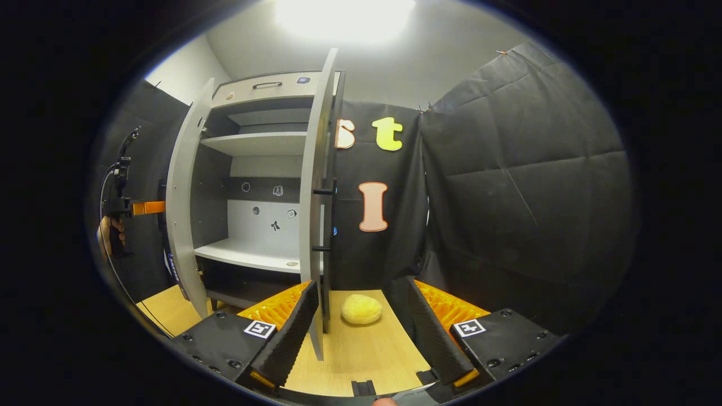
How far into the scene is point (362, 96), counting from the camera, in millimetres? Its depth is about 403 mm.
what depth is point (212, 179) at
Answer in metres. Close to 0.190 m.
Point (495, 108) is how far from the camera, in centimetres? I'd estimate 16.9 cm.
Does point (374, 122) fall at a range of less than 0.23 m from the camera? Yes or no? no
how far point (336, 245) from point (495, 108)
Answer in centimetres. ~40.8 cm
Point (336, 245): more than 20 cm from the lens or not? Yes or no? yes
